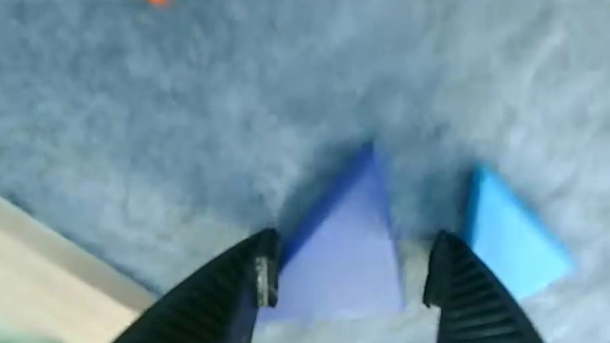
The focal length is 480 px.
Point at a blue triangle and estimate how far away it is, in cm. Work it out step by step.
Pixel: (504, 234)
Opposite edges: (469, 198), (550, 283)
Size in pixels = sqrt((550 - 469)^2 + (283 - 198)^2) = 117 px
Physical size: about 2.9 cm
Depth = focal length * physical size / size in pixels = 480 * 2.9 / 117 = 11.9 cm
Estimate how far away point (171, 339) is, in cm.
8.6
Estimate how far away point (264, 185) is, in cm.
11.8
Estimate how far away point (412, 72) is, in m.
0.104
